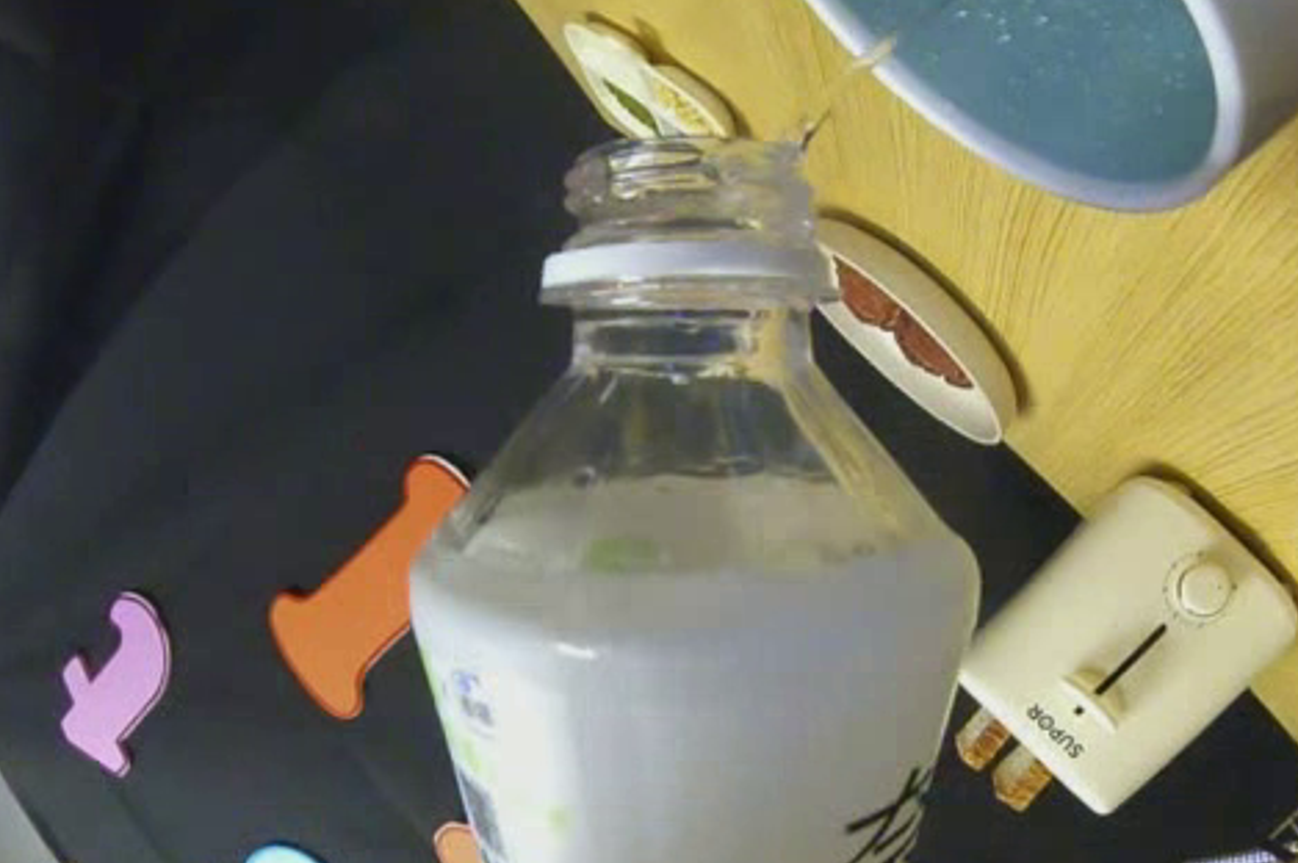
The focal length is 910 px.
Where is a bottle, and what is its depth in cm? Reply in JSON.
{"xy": [687, 822], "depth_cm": 7.9}
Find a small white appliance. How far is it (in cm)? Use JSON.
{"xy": [1127, 640], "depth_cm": 36.8}
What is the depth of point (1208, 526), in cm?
36.1
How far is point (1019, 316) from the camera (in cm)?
38.1
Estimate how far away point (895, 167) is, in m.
0.34
